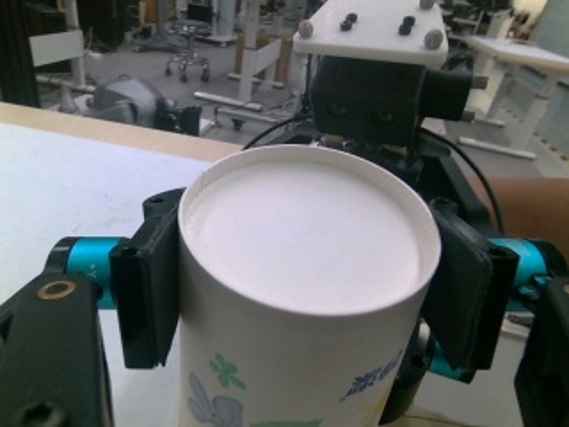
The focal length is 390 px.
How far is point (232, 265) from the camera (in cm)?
7.6
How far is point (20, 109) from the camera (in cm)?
60.1
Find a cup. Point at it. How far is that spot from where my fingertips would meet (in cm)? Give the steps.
Where the fingertips would meet: at (292, 238), depth ≈ 11.4 cm
Cup: at (301, 267), depth ≈ 7.5 cm
Ahead = object depth - fingertip depth = 7.5 - 11.4 = -3.9 cm
Right of the fingertips ≈ -0.1 cm
Down from the fingertips ≈ 0.3 cm
Straight-line distance = sqrt(ahead^2 + right^2 + down^2) = sqrt((-3.9)^2 + (-0.1)^2 + 0.3^2) = 3.9 cm
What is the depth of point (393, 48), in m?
0.131
